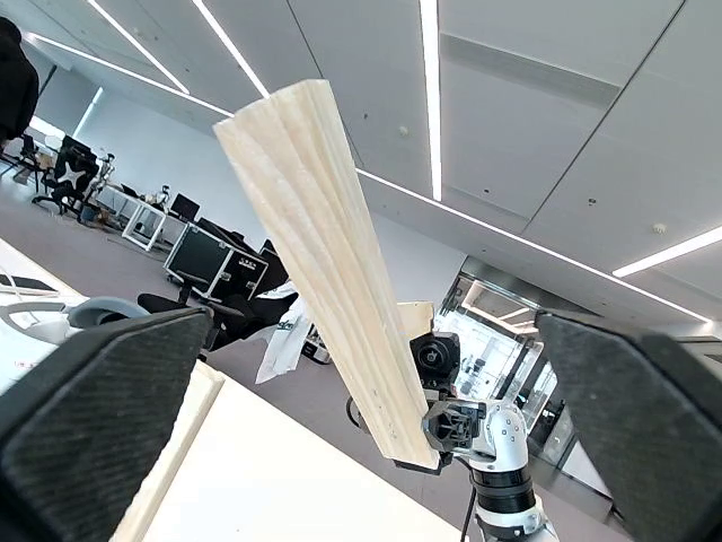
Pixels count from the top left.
- farther target (the surface at (628,331), the surface at (263,435)): the surface at (263,435)
- farther target (the surface at (288,507), the surface at (329,147)): the surface at (288,507)
- farther target (the surface at (297,235), the surface at (255,129)): the surface at (297,235)
- distance the surface at (255,129) to the surface at (288,507): 55.9 cm
- the surface at (152,391) distance from viewpoint: 6.7 cm
